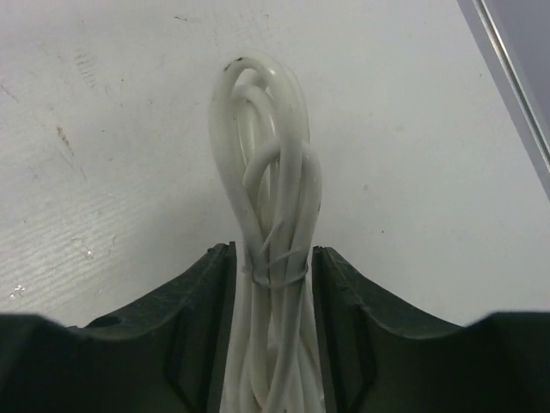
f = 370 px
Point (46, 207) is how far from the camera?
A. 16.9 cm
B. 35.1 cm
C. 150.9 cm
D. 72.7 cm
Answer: A. 16.9 cm
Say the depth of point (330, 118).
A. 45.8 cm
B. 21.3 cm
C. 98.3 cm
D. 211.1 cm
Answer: B. 21.3 cm
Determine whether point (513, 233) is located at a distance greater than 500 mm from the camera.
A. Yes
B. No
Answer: B. No
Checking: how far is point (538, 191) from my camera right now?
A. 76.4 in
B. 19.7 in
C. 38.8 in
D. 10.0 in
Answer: D. 10.0 in
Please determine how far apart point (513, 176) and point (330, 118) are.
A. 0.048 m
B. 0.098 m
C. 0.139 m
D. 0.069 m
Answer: C. 0.139 m
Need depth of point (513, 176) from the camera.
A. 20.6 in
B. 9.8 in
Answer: B. 9.8 in
